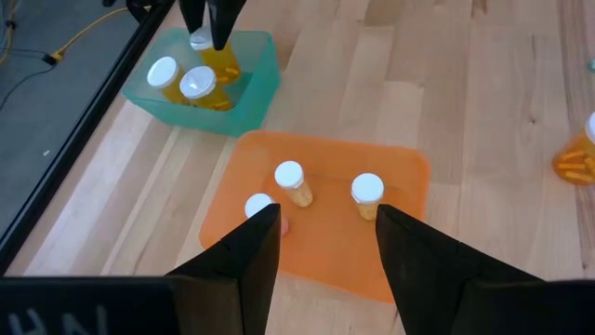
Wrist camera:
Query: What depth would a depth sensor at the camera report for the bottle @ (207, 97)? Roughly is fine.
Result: The image puts the bottle @ (207, 97) at a depth of 0.37 m.
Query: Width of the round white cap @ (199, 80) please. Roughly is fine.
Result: The round white cap @ (199, 80) measures 0.04 m across.
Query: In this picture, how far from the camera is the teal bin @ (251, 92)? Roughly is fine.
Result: Looking through the camera, the teal bin @ (251, 92) is about 0.36 m away.
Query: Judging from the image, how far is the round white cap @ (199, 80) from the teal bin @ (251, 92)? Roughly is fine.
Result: In the real scene, the round white cap @ (199, 80) and the teal bin @ (251, 92) are separated by 0.07 m, point to point.
